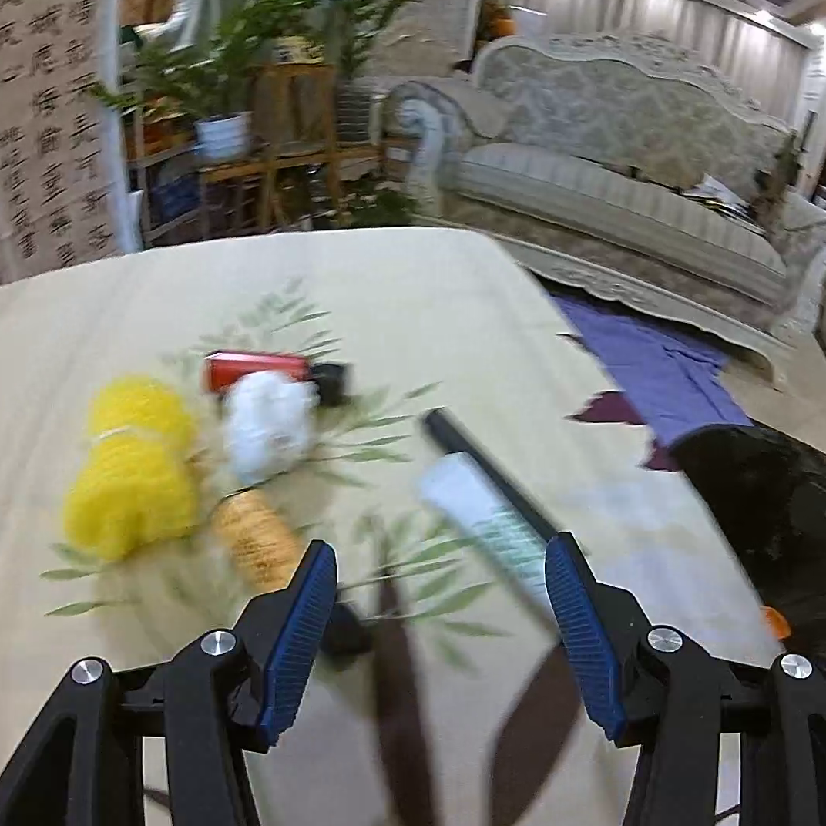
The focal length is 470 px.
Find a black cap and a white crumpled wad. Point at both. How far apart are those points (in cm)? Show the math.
Black cap: at (330, 384), depth: about 21.8 cm
White crumpled wad: at (267, 424), depth: about 17.0 cm
Offset in the image plane: about 2.4 cm
Depth offset = 21.8 - 17.0 = 4.8 cm
Total distance = sqrt(offset in the image plane^2 + depth offset^2) = sqrt(2.4^2 + 4.8^2) = 5.4 cm
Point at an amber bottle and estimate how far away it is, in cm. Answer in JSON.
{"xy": [256, 543], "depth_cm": 14.5}
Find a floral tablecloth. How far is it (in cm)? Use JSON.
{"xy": [48, 347], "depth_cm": 23.5}
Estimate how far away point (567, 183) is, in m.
1.38
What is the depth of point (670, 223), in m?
1.31
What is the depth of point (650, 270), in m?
1.46
